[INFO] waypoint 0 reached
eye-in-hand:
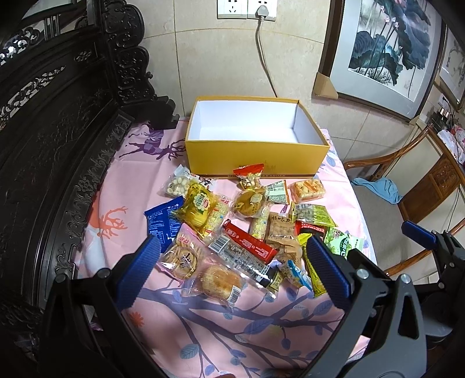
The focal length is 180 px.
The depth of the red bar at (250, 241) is 12.3 inches.
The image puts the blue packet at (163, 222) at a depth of 13.0 inches.
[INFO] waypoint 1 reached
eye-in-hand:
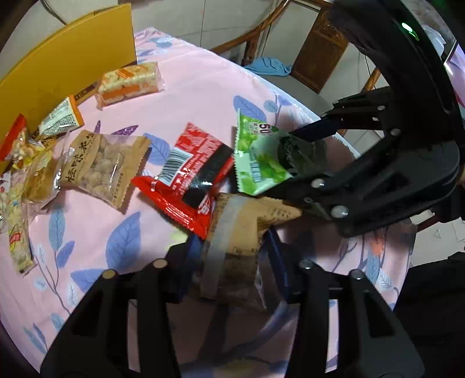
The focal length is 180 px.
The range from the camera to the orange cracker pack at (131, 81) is 6.3 inches.
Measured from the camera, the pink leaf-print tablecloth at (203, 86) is 7.9 inches away.
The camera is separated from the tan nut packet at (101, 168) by 4.6 inches.
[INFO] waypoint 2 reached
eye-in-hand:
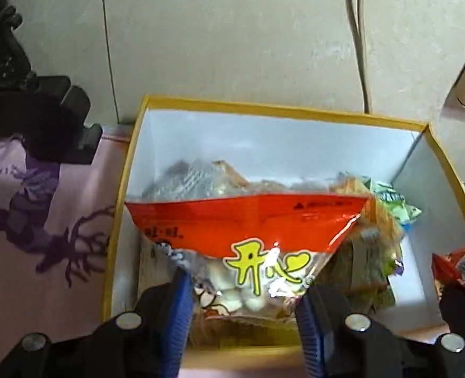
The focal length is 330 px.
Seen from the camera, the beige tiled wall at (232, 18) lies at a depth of 12.6 inches.
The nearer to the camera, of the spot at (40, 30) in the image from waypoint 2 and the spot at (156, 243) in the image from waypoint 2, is the spot at (156, 243) in the image from waypoint 2.
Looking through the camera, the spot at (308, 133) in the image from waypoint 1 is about 6.1 inches away.
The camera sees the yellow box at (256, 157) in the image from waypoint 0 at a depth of 14.9 inches.
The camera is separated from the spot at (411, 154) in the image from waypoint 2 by 14.1 inches.
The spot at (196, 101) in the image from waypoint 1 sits 7.4 inches from the camera.
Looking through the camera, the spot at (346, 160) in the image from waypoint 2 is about 14.4 inches away.
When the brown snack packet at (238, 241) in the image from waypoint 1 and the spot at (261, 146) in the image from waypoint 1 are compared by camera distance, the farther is the spot at (261, 146) in the image from waypoint 1.
